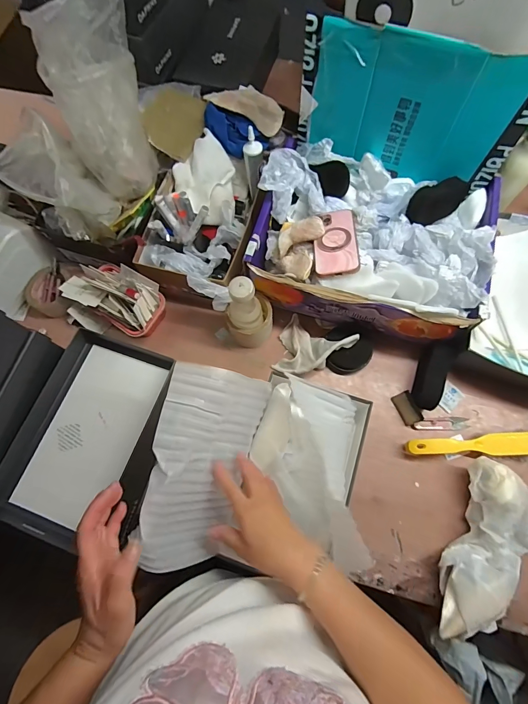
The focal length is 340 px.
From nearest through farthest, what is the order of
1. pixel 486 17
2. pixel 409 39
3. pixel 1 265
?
pixel 486 17 < pixel 409 39 < pixel 1 265

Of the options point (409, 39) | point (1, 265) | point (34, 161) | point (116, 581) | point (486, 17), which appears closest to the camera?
point (116, 581)

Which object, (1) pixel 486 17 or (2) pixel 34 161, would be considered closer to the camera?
(1) pixel 486 17

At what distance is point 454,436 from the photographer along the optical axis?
2.072 ft

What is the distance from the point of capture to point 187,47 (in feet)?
2.654

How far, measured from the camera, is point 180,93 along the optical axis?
0.707 metres

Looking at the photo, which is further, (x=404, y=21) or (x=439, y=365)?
(x=439, y=365)

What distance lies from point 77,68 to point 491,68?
2.033ft

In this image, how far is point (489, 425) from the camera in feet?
2.072

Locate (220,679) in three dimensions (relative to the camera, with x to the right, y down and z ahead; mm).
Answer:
(-33, 248, 262)

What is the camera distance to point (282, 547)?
398 mm

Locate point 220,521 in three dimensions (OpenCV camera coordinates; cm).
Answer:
(-6.2, 24.2, 49.3)

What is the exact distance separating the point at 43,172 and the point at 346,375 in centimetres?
65.7

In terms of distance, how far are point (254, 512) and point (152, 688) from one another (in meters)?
0.200

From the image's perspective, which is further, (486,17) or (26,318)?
(26,318)

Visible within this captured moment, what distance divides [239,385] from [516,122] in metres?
0.578

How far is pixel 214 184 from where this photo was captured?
0.673 m

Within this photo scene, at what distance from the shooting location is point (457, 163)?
60.6 cm

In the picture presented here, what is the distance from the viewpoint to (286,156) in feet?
2.112

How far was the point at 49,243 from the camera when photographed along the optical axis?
73.9cm

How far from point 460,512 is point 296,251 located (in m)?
0.530

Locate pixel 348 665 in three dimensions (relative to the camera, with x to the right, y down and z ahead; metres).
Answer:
(0.080, 0.300, 0.329)

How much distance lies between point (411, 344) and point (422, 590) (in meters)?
0.420
